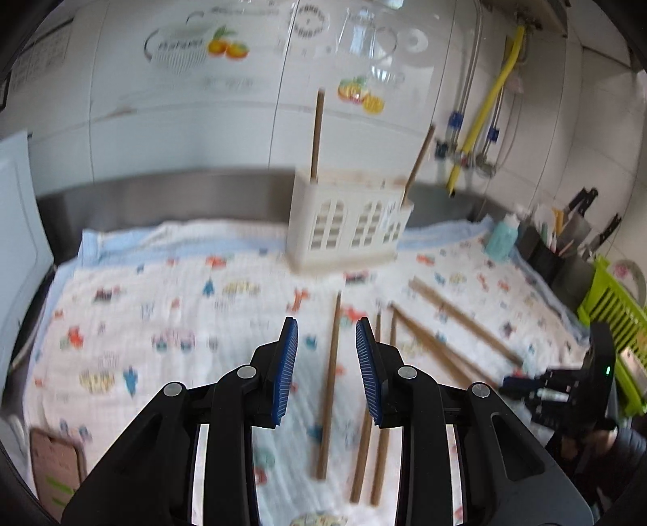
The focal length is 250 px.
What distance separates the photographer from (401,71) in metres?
0.361

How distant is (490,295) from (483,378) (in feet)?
0.686

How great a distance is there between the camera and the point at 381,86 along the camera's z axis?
0.372m

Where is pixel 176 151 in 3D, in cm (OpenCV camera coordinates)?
(-24.1, -17.8, 31.9)

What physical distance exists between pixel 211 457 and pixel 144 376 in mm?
217

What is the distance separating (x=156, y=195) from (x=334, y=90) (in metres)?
0.345

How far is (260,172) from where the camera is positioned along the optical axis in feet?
1.242

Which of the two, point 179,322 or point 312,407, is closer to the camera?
point 312,407

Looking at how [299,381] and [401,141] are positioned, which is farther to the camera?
[401,141]

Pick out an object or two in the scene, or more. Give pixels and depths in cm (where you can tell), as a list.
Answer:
- green basket (611,324)
- holder (348,227): 33.9 cm

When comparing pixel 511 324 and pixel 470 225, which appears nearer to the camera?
pixel 511 324

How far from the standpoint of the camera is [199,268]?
327 mm

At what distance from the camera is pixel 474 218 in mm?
673

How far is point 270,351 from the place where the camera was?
0.098 metres

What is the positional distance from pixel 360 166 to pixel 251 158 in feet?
0.691

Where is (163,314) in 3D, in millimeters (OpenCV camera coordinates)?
(-195, 63, 249)

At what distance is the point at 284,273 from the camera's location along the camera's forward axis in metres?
0.358

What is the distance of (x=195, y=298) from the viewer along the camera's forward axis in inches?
11.08
